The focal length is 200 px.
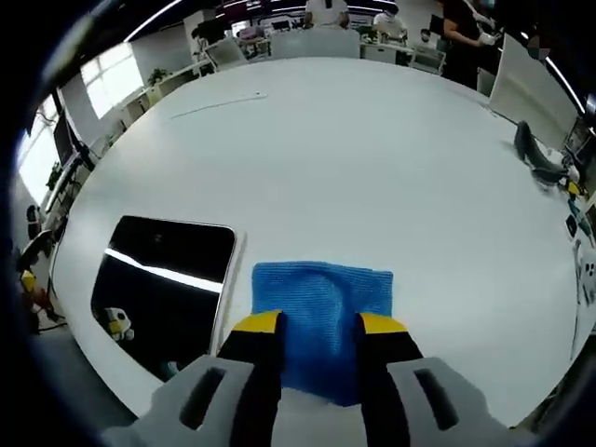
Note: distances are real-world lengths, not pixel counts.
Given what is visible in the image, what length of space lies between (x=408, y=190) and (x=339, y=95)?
289 mm

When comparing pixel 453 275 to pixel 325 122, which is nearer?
pixel 453 275

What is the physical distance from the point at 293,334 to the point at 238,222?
0.373ft

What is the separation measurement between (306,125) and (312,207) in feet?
0.533

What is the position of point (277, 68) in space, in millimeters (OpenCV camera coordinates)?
(-119, -616, 572)

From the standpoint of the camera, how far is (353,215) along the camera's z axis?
0.172 meters

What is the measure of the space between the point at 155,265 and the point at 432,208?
11.31 inches

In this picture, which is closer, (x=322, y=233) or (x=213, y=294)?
(x=213, y=294)

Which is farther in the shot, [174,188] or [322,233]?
[174,188]

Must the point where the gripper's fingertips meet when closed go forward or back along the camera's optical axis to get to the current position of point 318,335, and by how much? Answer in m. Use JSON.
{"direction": "back", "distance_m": 0.026}

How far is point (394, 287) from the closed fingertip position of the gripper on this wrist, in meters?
0.055

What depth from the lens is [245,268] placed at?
0.150m

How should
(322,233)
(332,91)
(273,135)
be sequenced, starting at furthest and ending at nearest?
(332,91)
(273,135)
(322,233)

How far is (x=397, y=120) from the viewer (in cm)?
27.7

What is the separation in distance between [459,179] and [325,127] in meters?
0.204

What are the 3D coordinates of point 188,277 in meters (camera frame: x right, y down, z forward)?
(-0.102, 0.043, 0.141)

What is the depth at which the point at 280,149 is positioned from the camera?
236mm

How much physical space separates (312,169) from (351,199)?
59 millimetres

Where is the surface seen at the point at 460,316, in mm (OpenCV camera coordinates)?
(124, 73, 112)

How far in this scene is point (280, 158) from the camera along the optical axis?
0.736ft

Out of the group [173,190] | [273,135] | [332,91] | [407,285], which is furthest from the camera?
[332,91]

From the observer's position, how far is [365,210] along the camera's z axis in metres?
0.174

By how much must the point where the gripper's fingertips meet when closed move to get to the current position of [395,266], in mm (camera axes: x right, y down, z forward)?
(57, -24, 15)

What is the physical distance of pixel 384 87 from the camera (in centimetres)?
39.3

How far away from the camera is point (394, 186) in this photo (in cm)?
19.0

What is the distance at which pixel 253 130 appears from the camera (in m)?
0.273

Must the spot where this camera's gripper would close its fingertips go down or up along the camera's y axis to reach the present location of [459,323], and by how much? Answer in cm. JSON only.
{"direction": "down", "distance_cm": 2.3}
